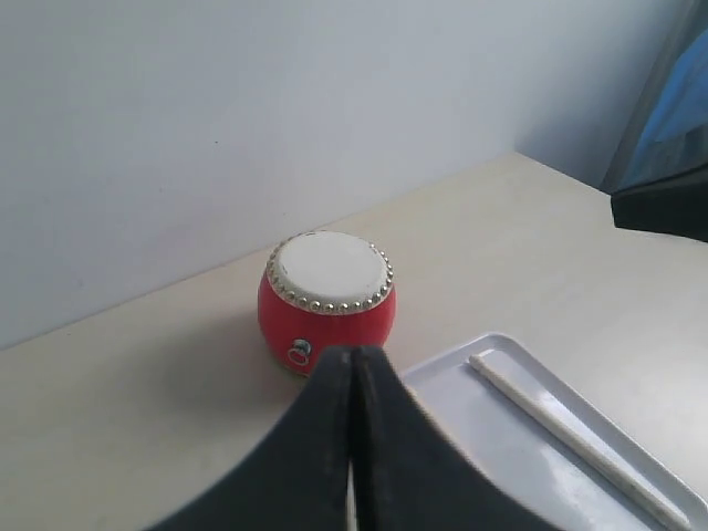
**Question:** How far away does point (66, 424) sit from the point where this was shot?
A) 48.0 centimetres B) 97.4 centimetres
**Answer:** A)

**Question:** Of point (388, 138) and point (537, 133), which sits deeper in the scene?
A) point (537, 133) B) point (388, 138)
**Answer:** A)

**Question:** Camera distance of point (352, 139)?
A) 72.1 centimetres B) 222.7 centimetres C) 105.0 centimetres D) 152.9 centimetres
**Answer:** A)

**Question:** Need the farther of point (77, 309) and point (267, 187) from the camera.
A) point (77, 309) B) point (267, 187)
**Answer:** B)

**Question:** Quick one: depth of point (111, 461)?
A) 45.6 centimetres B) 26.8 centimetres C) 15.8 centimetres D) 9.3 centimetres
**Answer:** A)

